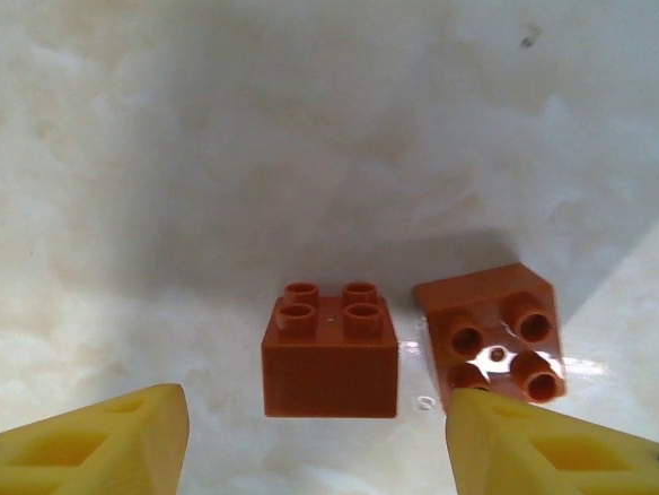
the surface at column 139, row 373 depth (from camera): 0.137 m
sensor-to-orange-brown lego seen at column 330, row 362 distance: 0.099 m
the surface at column 387, row 40 depth from viewpoint: 0.113 m
lens-to-surface at column 115, row 141 distance: 0.120 m
viewer distance to the surface at column 58, row 269: 0.129 m
true distance the orange-brown lego seen at column 330, row 362 to the surface at column 139, row 373: 0.072 m
sensor-to-surface at column 458, row 155 distance: 0.120 m
